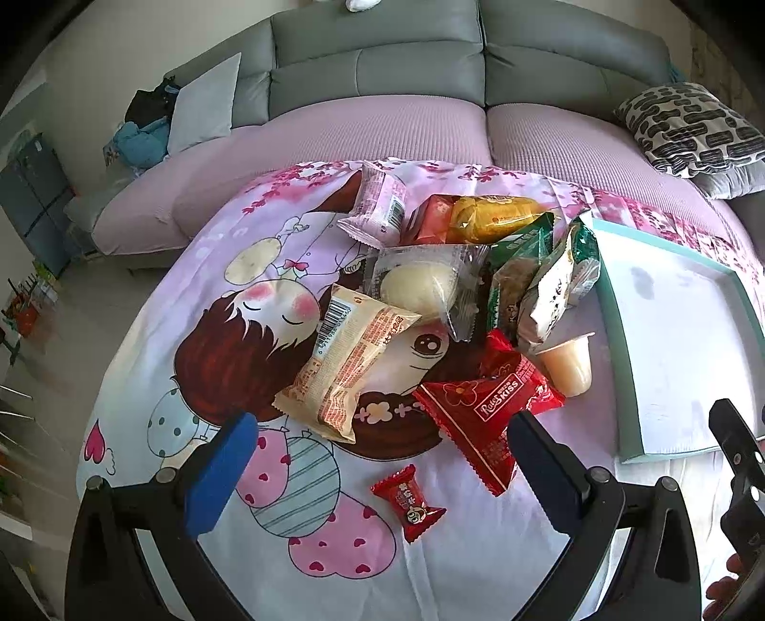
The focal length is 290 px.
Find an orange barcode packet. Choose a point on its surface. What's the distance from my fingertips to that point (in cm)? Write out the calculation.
Where the fingertips would meet: at (380, 405), depth ≈ 13.1 cm
Orange barcode packet: at (357, 328), depth ≈ 17.1 cm
Ahead = object depth - fingertip depth = 17.1 - 13.1 = 4.0 cm
Right of the fingertips ≈ -1.4 cm
Down from the fingertips ≈ -3.5 cm
Distance = sqrt(ahead^2 + right^2 + down^2) = sqrt(4.0^2 + (-1.4)^2 + (-3.5)^2) = 5.5 cm
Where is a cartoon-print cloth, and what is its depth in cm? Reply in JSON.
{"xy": [224, 333], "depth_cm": 23.1}
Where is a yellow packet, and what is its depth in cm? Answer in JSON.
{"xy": [479, 219], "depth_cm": 22.1}
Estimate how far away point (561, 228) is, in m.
0.26
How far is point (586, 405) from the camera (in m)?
0.16
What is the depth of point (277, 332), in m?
0.23
